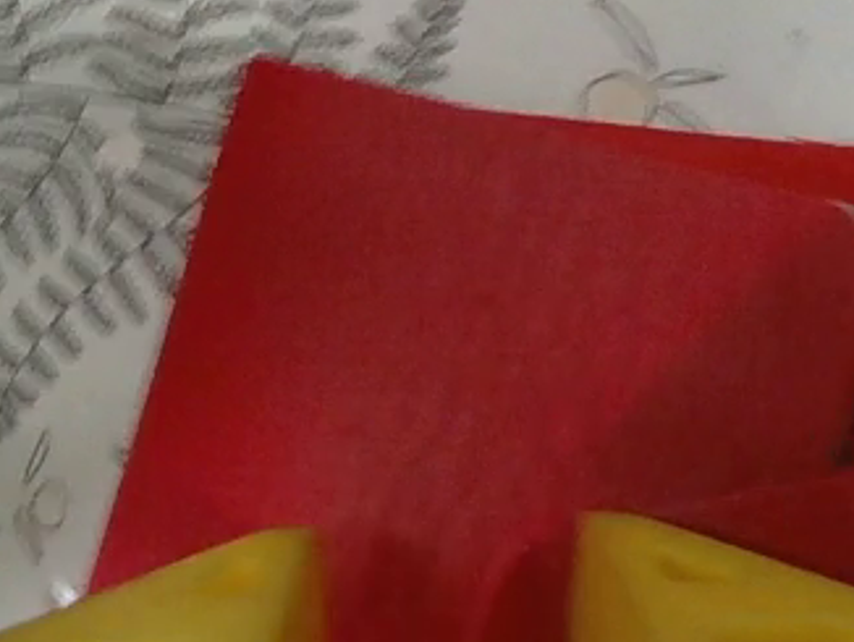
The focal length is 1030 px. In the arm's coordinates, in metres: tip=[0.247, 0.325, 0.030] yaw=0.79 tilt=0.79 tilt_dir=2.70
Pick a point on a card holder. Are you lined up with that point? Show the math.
Card holder: pixel (517, 323)
Spot straight below the gripper: (483, 571)
Error right in the image: about 0.004 m
Error up in the image: about 0.024 m
Image right, in the arm's axes = (cos(yaw), sin(yaw)) = (cos(0.79), sin(0.79)) = (0.704, 0.710)
Image up, in the arm's axes = (-sin(yaw), cos(yaw)) = (-0.710, 0.704)
Move = error right * image right + error up * image up = 0.004 * (0.704, 0.710) + 0.024 * (-0.710, 0.704) = (-0.014, 0.020) m
New position = tip + move = (0.247, 0.325) + (-0.014, 0.020) = (0.233, 0.345) m
Distance to move = sqrt((-0.014)^2 + 0.020^2) = 0.024 m
Lined up (within 0.02 m)? 0.024 >= 0.02, so no
